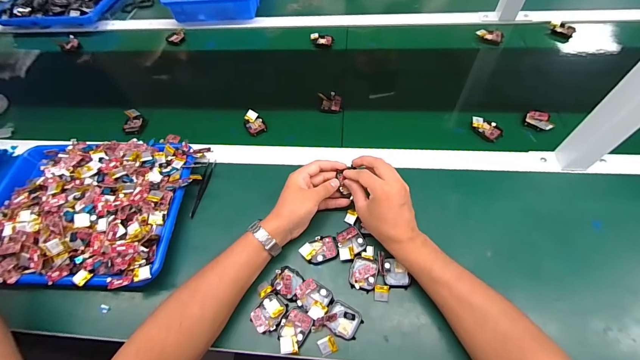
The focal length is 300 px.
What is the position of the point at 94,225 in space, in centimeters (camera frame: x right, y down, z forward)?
(-31.8, 6.4, 42.5)

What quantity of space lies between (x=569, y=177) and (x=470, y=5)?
0.739m

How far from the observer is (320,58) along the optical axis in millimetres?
733

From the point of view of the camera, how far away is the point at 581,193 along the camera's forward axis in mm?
469

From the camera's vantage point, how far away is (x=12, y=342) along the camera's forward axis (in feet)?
1.235

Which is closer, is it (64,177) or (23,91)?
(64,177)

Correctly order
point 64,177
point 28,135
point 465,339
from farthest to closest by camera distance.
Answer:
1. point 28,135
2. point 64,177
3. point 465,339

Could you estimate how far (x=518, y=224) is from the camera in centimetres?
45.6

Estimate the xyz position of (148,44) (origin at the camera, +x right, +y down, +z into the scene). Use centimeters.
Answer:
(-59.6, -47.0, 104.3)

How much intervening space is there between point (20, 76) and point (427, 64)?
1376 millimetres

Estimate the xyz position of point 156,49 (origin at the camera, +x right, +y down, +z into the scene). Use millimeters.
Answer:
(-593, -471, 1087)

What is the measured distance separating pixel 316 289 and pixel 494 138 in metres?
0.406

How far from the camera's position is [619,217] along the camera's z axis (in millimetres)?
445

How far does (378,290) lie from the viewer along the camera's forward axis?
16.13 inches

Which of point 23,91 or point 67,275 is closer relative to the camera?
point 67,275

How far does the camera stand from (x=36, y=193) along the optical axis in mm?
484

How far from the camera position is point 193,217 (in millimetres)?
494

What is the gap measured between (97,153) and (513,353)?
64.4 centimetres

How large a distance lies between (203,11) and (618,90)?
0.851 metres

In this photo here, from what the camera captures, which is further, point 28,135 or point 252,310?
point 28,135

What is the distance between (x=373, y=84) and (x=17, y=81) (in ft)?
4.089

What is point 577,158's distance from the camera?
0.469 meters

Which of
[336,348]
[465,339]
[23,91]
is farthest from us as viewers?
[23,91]
